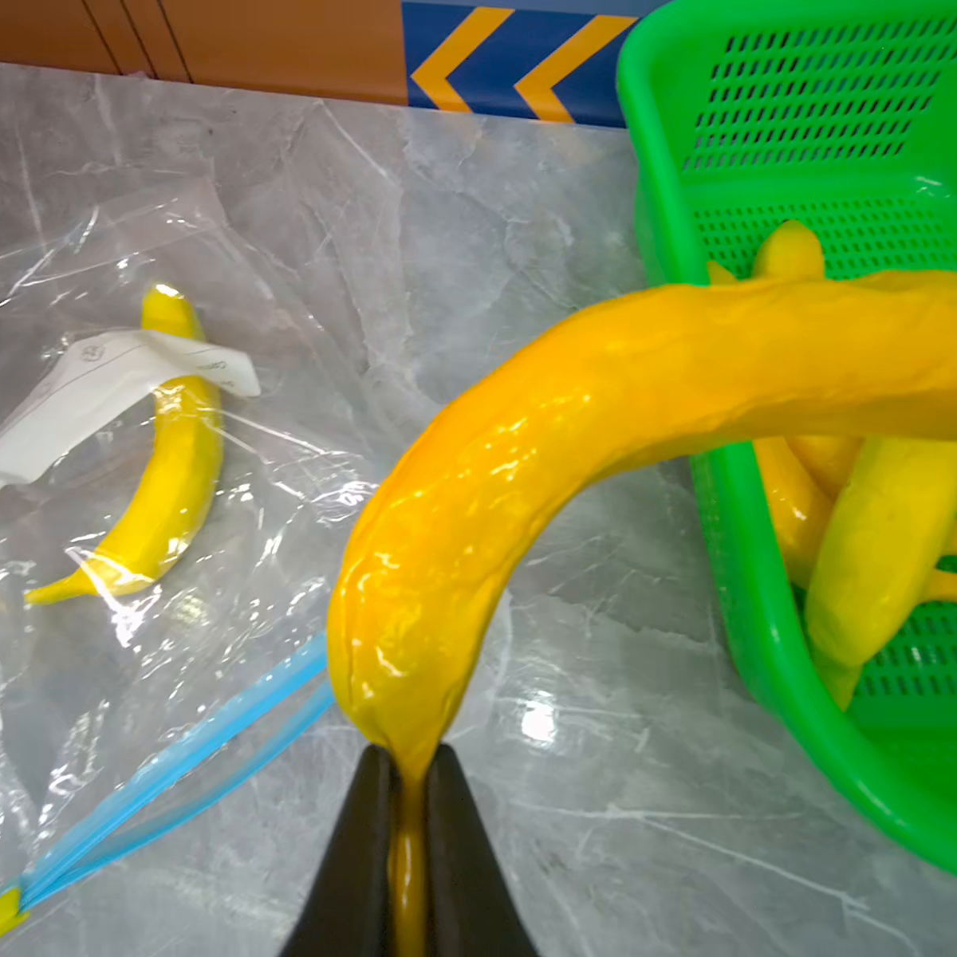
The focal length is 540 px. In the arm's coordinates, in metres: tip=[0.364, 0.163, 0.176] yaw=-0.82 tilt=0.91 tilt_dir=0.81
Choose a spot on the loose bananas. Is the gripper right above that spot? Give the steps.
Loose bananas: at (879, 545)
Going straight down, the gripper lands at: (412, 773)
Offset right in the picture ≈ 0.167 m
Offset up in the picture ≈ 0.068 m
Picture right, in the arm's axes = (cos(yaw), sin(yaw)) = (cos(-0.82), sin(-0.82)) = (0.682, -0.731)
Picture up, in the arm's axes = (-sin(yaw), cos(yaw)) = (0.731, 0.682)
Move = offset right × picture right + offset up × picture up = 0.167 × (0.682, -0.731) + 0.068 × (0.731, 0.682) = (0.164, -0.076) m
New position = tip + move = (0.364, 0.163) + (0.164, -0.076) = (0.528, 0.087) m
Distance to move = √(0.164² + (-0.076)²) = 0.181 m
Lined up (within 0.02 m)? 0.181 ≥ 0.02, so no
